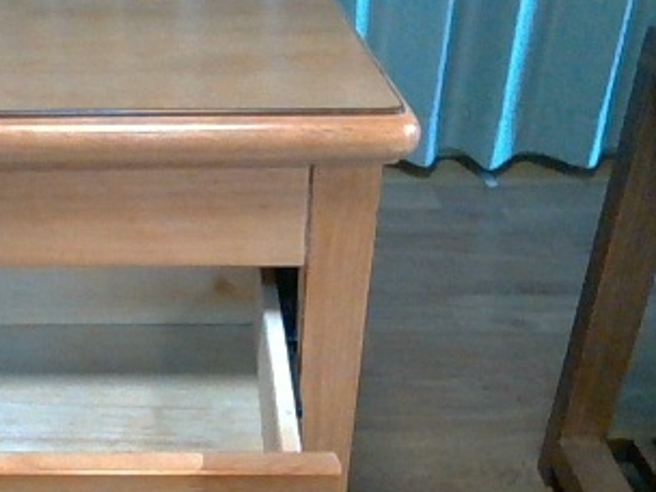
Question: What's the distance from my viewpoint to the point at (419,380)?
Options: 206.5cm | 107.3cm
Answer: 107.3cm

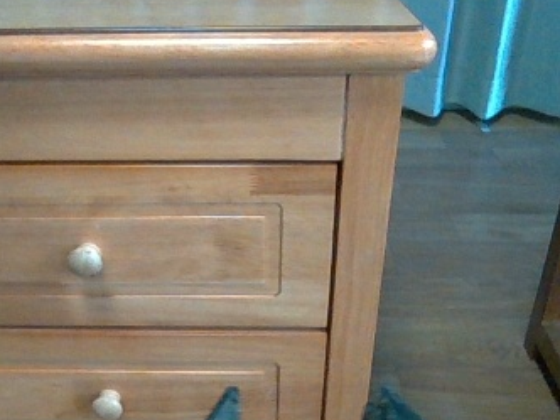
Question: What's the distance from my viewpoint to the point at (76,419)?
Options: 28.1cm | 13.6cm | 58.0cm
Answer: 58.0cm

